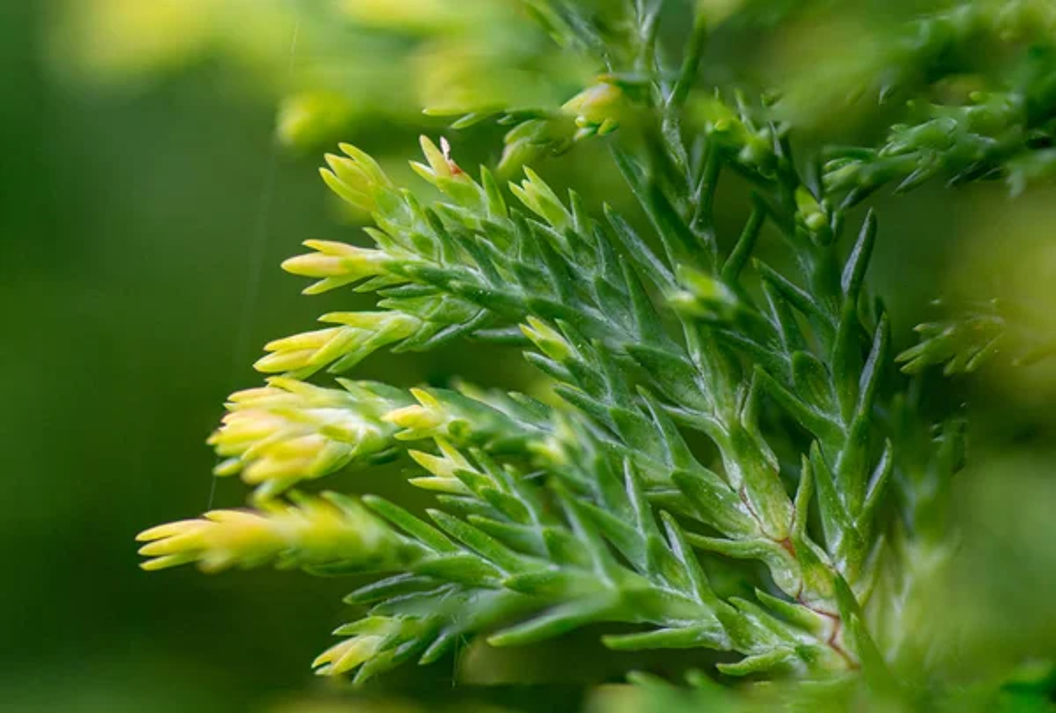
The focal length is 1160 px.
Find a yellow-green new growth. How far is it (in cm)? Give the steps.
Pixel: (275, 539)
Edge pixels: (138, 539), (391, 536)
Span in the image = √((391 - 138)² + (539 - 536)²) = 253 px
Actual span ≈ 1.4 cm
Distance = focal length · actual span / span in the image = 1160 · 1.4 / 253 = 6.4 cm
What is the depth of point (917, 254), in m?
0.087
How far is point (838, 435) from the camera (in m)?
0.073
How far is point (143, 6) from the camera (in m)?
0.071
